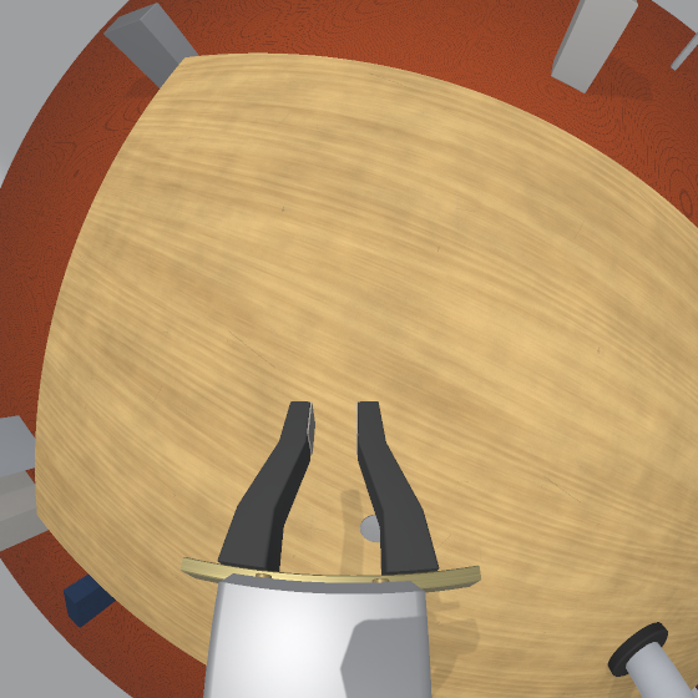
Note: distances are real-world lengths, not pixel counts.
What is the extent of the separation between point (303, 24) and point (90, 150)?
63.28 inches

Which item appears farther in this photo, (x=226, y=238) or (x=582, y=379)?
(x=226, y=238)

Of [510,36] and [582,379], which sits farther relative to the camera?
[510,36]

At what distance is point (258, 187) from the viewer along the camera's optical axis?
24.1cm

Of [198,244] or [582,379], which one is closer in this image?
[582,379]

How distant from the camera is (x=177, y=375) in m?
0.250

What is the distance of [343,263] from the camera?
0.751 ft

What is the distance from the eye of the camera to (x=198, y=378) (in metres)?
0.247

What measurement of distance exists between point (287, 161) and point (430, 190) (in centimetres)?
12.0

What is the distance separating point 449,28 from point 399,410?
2017 millimetres

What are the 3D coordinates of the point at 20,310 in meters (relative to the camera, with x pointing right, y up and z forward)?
(-2.428, 0.281, 1.514)

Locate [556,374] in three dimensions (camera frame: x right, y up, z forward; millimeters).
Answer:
(152, -19, 204)

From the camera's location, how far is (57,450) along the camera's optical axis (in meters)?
0.284

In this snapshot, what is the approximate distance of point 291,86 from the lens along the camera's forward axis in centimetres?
23.9

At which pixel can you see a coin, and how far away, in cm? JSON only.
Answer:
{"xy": [370, 529], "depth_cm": 22.2}

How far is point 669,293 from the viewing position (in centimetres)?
18.4

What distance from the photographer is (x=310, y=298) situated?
0.232m

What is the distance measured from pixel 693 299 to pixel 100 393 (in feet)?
1.952
